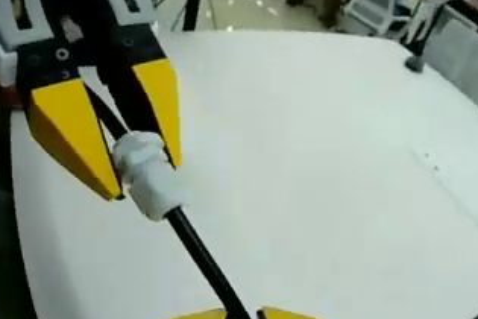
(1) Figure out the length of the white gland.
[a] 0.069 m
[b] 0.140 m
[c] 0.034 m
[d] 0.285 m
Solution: c
